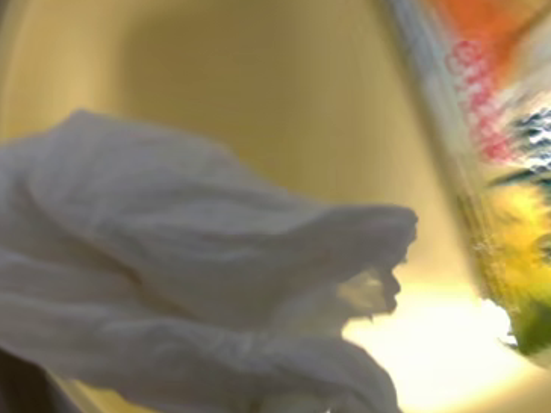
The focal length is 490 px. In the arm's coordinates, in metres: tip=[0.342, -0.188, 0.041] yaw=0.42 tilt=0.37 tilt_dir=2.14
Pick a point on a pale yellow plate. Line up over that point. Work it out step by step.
Pale yellow plate: pixel (217, 40)
Where the gripper would land: (247, 325)
Error right in the image ≈ -0.009 m
Error up in the image ≈ 0.076 m
Image right, in the arm's axes = (cos(yaw), sin(yaw)) = (cos(0.42), sin(0.42)) = (0.913, 0.408)
Image up, in the arm's axes = (-sin(yaw), cos(yaw)) = (-0.408, 0.913)
Move = error right × image right + error up × image up = -0.009 × (0.913, 0.408) + 0.076 × (-0.408, 0.913) = (-0.039, 0.066) m
New position = tip + move = (0.342, -0.188) + (-0.039, 0.066) = (0.303, -0.122) m
Length of the move = √((-0.039)² + 0.066²) = 0.077 m
Already lined up (within 0.02 m)? 0.077 ≥ 0.02, so no
